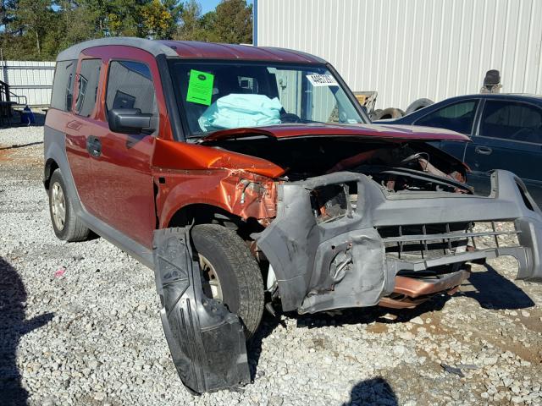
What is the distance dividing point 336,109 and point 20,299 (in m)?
3.04

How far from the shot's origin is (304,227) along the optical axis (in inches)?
118

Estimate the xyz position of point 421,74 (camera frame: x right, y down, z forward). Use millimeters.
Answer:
(3344, -2873, 12406)

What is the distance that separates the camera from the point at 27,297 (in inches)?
179

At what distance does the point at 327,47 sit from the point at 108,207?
11289 millimetres

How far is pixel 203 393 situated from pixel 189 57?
2366 millimetres

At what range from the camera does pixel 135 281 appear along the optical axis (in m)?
4.86

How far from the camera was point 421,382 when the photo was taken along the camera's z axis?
334cm

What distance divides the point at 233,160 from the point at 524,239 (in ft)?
5.93

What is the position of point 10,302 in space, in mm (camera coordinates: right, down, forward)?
(-2078, 794, 4449)

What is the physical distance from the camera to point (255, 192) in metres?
3.08

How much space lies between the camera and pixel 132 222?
4.34 meters

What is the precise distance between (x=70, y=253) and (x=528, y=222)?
4229mm

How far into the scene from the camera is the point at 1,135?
17.9 m

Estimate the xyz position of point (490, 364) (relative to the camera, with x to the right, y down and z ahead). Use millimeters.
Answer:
(1412, 1042, 3582)

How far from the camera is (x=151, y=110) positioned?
403 centimetres

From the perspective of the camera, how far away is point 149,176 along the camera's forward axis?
154 inches

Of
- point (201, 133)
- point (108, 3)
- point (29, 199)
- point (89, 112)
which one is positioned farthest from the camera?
point (108, 3)

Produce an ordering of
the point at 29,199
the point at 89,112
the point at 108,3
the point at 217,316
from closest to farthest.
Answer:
the point at 217,316
the point at 89,112
the point at 29,199
the point at 108,3

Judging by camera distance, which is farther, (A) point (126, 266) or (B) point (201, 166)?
(A) point (126, 266)

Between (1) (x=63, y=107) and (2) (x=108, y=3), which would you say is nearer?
(1) (x=63, y=107)

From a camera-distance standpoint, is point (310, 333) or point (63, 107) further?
point (63, 107)

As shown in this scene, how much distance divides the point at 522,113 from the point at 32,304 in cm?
571
